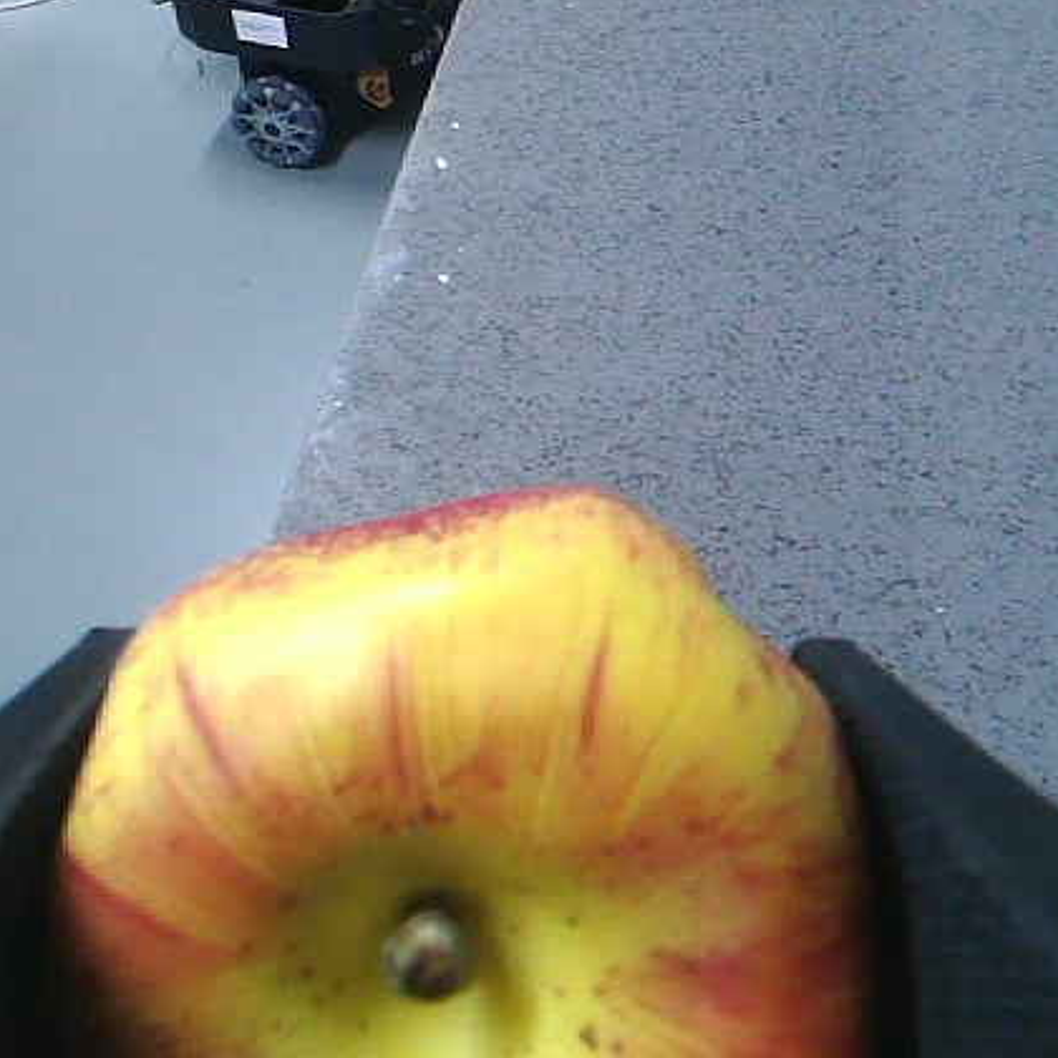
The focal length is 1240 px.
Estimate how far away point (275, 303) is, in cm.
180.2
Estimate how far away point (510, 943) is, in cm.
9.1
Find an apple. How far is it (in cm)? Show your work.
Location: (447, 782)
Endpoints: (81, 773), (847, 773)
Size in the image = 847 - 81 = 766 px
Physical size ≈ 5.8 cm
Depth = focal length * physical size / size in the image = 1240 * 5.8 / 766 = 9.4 cm
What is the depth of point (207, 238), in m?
1.899
